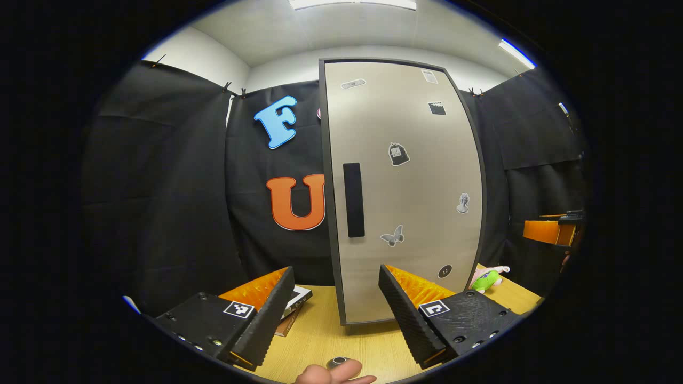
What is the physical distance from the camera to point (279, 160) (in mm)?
791

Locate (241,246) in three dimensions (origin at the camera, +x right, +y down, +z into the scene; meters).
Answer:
(-0.532, 0.324, 0.774)

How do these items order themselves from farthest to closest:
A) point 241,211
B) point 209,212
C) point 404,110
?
1. point 241,211
2. point 209,212
3. point 404,110

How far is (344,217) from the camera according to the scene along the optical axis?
1.021 ft

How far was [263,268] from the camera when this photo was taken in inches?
30.74

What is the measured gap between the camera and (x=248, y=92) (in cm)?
79.5

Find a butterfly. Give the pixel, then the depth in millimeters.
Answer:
[394,238], 310 millimeters

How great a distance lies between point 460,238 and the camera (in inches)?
12.15

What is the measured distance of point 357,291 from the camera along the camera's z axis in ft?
1.040

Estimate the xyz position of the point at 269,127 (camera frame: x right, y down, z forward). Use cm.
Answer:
(-37.8, -39.7, 79.0)

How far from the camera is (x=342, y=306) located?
0.323 meters

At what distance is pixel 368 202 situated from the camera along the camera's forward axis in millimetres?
309

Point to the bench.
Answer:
[331,336]

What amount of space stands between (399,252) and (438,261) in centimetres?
10.9

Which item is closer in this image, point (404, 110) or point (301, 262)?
point (404, 110)

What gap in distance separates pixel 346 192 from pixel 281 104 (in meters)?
0.813

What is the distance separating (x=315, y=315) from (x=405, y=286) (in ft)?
2.056

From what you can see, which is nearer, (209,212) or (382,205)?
(382,205)
